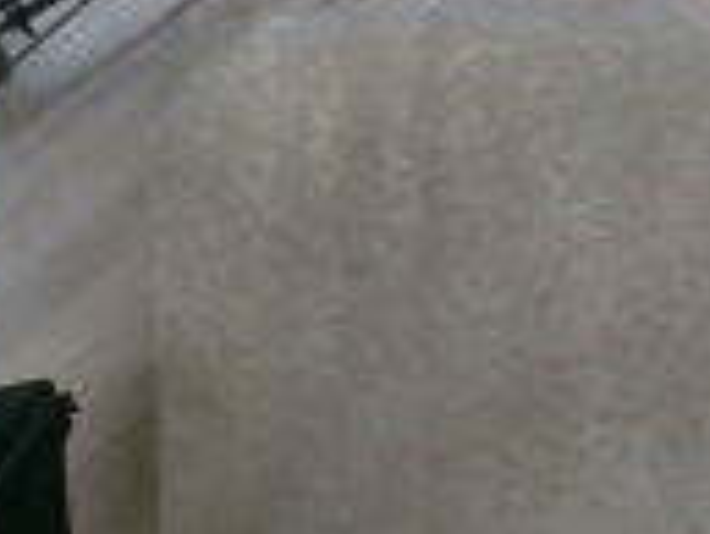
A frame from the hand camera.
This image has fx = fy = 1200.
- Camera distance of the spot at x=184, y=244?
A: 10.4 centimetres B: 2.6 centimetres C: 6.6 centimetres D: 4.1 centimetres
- A
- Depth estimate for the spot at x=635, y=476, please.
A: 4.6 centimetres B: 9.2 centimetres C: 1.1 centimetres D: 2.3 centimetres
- B
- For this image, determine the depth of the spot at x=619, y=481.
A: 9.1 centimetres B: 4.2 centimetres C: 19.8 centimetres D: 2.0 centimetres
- A
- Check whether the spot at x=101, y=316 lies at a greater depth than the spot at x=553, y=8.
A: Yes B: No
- A
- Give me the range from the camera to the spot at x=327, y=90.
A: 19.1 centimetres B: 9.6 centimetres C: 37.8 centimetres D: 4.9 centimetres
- B
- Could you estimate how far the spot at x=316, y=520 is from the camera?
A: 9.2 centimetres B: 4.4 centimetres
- A
